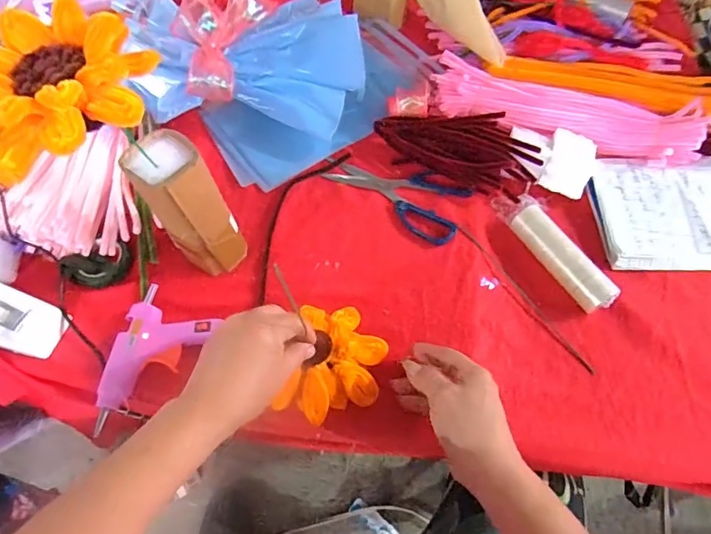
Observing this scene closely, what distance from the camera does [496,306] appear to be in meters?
0.479

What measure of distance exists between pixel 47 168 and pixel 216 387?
0.338m

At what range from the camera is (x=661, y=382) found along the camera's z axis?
446 millimetres

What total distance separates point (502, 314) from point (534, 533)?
0.712ft

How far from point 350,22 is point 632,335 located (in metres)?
0.465

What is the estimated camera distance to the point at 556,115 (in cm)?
54.9

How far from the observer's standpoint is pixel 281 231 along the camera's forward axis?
0.521 m

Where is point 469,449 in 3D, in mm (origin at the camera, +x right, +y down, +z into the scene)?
(81, 130, 333)

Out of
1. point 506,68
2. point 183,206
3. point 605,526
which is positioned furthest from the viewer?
point 605,526

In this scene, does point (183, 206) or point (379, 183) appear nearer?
point (183, 206)

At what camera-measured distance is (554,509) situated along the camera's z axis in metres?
0.302

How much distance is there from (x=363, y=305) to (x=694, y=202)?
381 millimetres

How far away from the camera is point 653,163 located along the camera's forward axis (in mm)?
529

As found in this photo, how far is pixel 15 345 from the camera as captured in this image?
1.453ft

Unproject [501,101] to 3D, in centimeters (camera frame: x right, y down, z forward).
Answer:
(17.3, -19.7, 55.5)

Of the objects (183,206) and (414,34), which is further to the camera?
(414,34)

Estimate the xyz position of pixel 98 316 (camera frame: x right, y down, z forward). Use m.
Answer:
(-0.263, 0.051, 0.479)

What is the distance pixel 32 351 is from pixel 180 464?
24.6cm

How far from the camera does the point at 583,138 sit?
0.536m

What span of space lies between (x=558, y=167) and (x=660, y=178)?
11.2 cm

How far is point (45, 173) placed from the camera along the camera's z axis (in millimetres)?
493

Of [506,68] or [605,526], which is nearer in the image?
[506,68]

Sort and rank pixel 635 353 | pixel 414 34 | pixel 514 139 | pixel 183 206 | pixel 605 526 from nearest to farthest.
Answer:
pixel 183 206 < pixel 635 353 < pixel 514 139 < pixel 414 34 < pixel 605 526
